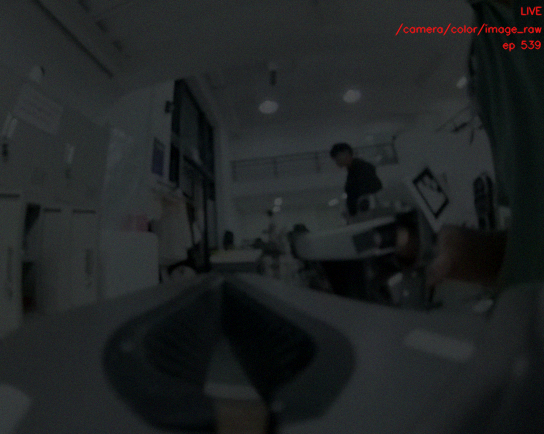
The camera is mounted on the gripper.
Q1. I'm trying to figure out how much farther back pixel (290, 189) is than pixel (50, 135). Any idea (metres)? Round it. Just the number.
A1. 6.1

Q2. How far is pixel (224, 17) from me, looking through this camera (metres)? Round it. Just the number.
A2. 1.1

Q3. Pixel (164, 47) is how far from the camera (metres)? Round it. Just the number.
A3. 1.2

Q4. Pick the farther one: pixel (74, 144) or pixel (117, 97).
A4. pixel (117, 97)

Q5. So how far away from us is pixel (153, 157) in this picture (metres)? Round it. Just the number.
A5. 2.0

